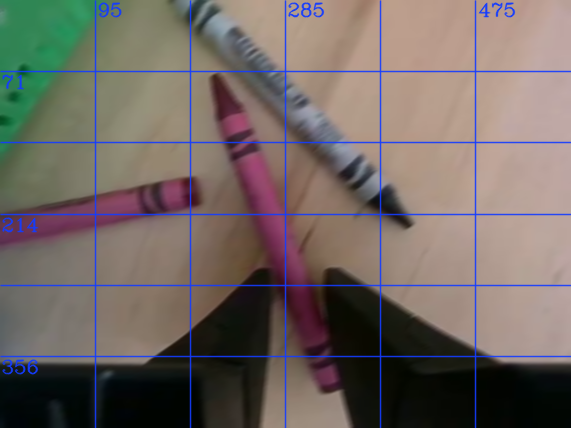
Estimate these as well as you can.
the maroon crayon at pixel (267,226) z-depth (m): 0.100
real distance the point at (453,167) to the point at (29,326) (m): 0.126
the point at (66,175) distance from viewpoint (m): 0.104
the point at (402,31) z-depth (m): 0.107
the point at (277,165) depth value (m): 0.106
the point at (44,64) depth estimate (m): 0.094
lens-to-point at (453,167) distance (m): 0.108
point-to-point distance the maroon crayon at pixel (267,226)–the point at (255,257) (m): 0.011
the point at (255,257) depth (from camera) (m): 0.106
